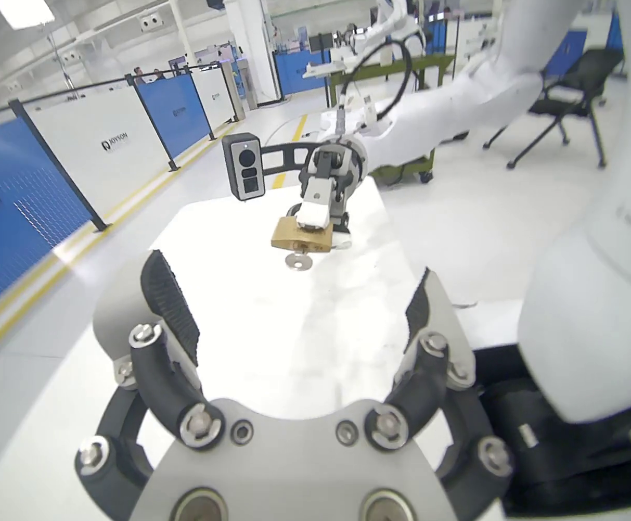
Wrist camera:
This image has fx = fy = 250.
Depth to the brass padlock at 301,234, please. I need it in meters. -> 0.186 m.
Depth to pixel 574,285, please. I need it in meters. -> 0.244 m.
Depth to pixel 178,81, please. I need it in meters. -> 3.260 m.
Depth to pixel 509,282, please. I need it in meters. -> 1.132 m.
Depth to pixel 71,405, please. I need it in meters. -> 0.313 m.
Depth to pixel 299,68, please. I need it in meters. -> 5.125 m.
